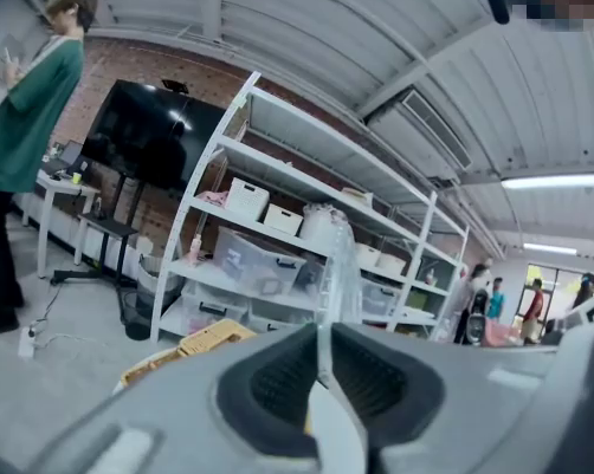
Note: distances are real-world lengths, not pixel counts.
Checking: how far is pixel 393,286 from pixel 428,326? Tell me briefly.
My estimate is 1.03 m.
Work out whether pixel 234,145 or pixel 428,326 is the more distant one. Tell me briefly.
Pixel 428,326 is more distant.
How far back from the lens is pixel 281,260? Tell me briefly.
Close to 1.05 m.
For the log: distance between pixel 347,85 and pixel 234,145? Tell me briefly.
Straight line: 1.61 m.
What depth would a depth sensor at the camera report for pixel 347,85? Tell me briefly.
Around 1.62 m.
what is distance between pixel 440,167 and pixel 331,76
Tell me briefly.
Roughly 1.74 m in a straight line.
